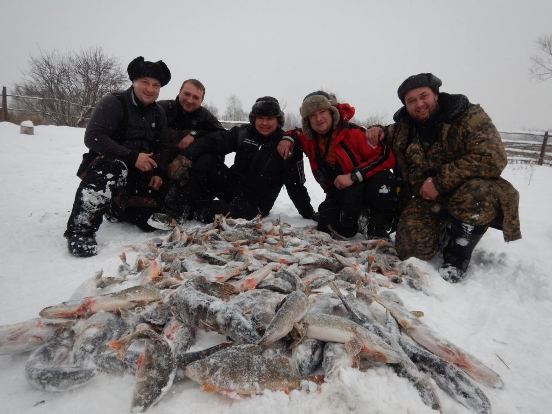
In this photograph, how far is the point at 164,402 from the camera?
120 cm

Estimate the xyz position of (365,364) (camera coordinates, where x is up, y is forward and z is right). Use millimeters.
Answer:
(-752, 1414, 425)

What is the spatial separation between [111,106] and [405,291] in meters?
3.62

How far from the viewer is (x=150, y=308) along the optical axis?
1.74m

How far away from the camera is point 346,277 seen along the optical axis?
234cm

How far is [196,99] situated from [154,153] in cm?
111

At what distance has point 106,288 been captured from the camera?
216 cm

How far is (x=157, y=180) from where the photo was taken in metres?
3.89

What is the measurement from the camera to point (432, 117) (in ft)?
10.4

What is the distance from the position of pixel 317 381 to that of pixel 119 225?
3423 millimetres

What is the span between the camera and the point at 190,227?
3758mm

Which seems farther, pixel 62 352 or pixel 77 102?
pixel 77 102

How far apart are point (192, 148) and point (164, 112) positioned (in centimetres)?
59

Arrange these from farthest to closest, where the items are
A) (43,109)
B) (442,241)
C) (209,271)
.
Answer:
1. (43,109)
2. (442,241)
3. (209,271)

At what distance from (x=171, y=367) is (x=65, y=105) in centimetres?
2165

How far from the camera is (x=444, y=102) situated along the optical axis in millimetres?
3131

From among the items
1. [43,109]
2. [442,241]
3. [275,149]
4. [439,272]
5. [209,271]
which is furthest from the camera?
[43,109]

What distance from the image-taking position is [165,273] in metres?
2.34

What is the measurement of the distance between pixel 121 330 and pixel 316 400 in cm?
107

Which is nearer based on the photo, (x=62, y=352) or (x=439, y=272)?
(x=62, y=352)

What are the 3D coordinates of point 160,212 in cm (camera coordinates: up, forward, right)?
(-7, 390, -151)

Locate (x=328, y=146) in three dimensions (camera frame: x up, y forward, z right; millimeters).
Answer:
(781, 3854, 683)

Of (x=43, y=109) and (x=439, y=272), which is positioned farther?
(x=43, y=109)
